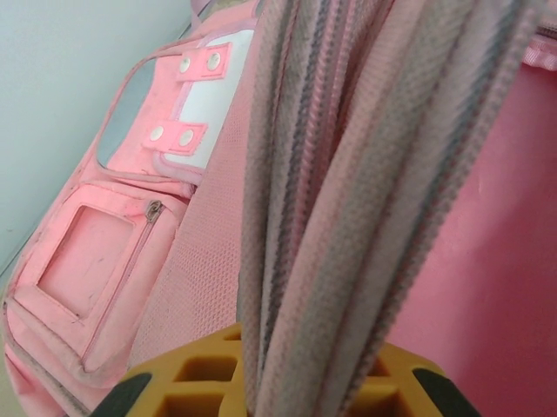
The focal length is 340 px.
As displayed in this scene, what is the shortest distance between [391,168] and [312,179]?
0.047ft

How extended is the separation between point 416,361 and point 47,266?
26.6 centimetres

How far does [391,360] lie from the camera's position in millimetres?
66

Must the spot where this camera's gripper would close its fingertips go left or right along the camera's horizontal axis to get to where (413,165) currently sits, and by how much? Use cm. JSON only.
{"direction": "right", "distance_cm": 1.9}

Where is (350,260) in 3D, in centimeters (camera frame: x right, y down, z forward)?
(1.2, 0.8, 5.4)

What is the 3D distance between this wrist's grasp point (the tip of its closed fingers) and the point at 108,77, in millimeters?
443

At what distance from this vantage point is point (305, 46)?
0.060 metres

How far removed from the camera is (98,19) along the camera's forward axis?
15.31 inches

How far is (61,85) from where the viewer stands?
39.2 cm

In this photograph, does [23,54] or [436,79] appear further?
[23,54]

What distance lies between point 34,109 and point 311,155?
0.439 metres

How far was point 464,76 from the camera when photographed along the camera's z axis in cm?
4.9

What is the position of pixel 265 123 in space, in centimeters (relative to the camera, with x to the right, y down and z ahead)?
(-0.2, -1.6, 6.3)

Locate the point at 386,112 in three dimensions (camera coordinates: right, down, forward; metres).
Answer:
(0.018, -0.015, 0.054)

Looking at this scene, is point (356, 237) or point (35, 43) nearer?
point (356, 237)

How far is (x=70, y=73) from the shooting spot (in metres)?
0.393

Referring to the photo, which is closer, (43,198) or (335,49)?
(335,49)

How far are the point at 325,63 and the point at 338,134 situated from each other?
13 millimetres

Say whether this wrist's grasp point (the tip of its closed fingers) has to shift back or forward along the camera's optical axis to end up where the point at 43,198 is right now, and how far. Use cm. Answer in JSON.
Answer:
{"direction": "forward", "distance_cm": 34.3}

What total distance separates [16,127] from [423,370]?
0.465m

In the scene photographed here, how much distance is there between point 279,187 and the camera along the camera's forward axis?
0.061 m

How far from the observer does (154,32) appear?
1.452ft

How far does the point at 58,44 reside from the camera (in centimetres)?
37.2

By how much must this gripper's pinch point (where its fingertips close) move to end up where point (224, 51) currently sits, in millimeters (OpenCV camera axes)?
(-38, -145, 145)
